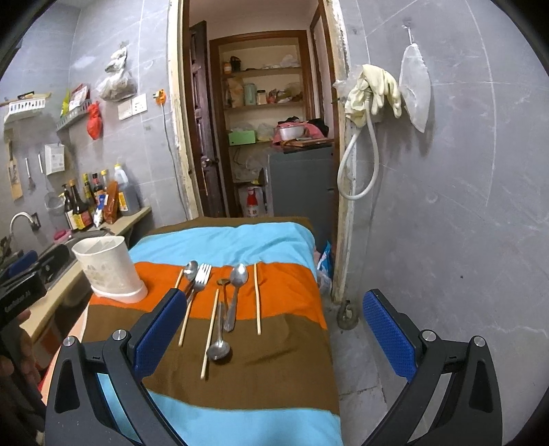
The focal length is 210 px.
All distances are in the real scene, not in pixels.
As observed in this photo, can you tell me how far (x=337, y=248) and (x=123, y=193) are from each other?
1107mm

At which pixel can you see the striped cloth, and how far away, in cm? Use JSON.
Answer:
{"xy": [247, 364], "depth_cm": 24.1}

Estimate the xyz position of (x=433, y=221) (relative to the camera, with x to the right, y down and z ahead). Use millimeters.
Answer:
(453, -21, 467)

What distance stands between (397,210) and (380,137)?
30.6cm

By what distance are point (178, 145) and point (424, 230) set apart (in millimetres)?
989

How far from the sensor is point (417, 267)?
559 mm

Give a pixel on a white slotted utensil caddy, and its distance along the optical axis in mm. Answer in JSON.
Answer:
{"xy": [110, 271], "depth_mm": 318}

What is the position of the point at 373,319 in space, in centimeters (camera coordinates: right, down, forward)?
(5.2, 4.7, 9.3)

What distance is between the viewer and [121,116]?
0.700 metres

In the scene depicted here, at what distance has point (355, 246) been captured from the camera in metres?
1.025

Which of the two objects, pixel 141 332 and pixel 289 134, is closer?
pixel 141 332

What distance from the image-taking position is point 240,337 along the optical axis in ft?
0.941

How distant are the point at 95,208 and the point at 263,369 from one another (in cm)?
112.1

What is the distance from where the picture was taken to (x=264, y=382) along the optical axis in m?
0.217

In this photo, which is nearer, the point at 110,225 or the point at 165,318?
the point at 165,318

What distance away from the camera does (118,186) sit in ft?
2.543

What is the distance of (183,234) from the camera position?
0.565 meters

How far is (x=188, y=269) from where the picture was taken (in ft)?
1.418

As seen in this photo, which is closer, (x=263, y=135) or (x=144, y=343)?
(x=144, y=343)

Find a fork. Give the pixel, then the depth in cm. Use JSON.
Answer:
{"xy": [201, 278], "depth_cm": 41.8}
